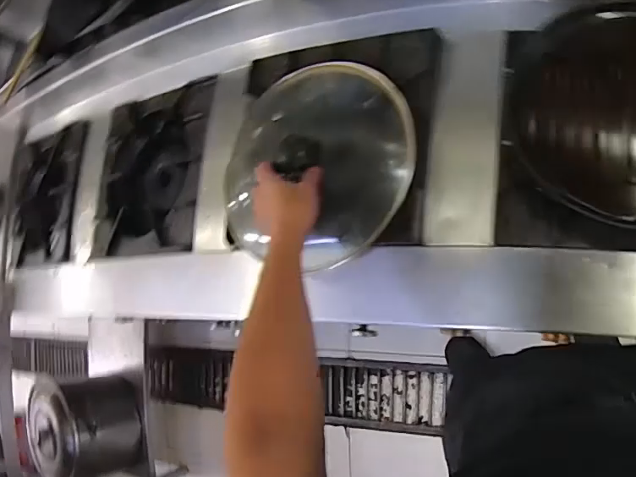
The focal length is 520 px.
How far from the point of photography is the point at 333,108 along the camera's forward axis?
2.758 feet

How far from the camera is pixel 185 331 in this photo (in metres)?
1.698

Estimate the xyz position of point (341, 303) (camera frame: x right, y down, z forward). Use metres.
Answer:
(0.043, 0.116, 0.927)

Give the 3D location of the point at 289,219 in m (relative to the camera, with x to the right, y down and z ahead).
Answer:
(-0.031, -0.021, 0.559)

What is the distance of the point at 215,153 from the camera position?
82.2cm

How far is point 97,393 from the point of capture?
1.470m

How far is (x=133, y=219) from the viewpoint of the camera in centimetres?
91.8

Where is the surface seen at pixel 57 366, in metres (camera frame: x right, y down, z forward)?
(-1.345, 0.506, 2.300)

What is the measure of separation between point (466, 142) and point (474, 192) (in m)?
0.069

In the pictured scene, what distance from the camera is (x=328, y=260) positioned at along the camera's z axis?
70.4 centimetres

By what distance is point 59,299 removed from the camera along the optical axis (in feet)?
7.104

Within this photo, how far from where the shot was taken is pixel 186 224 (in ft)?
2.797

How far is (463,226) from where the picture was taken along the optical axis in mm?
630
